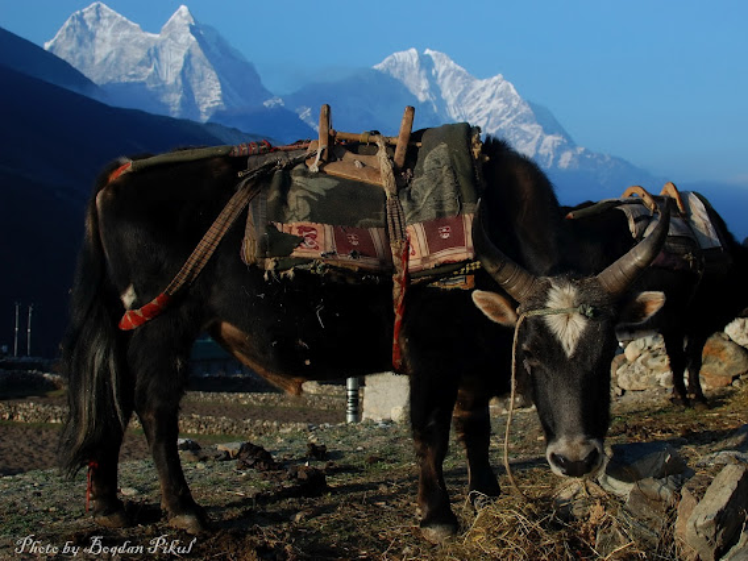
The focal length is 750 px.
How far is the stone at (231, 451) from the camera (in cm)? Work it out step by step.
Edges: (215, 448), (241, 448)
Actual size ≈ 23.6 cm
Apparent size = 241 - 215 = 26 px
Distance from the camera = focal length · actual size / apparent size = 750 · 23.6 / 26 = 680.8 cm
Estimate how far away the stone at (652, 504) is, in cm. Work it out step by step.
Edges: (625, 501), (680, 501)
Actual size ≈ 26.6 cm
Apparent size = 680 - 625 = 55 px
Distance from the camera = focal length · actual size / apparent size = 750 · 26.6 / 55 = 362.7 cm
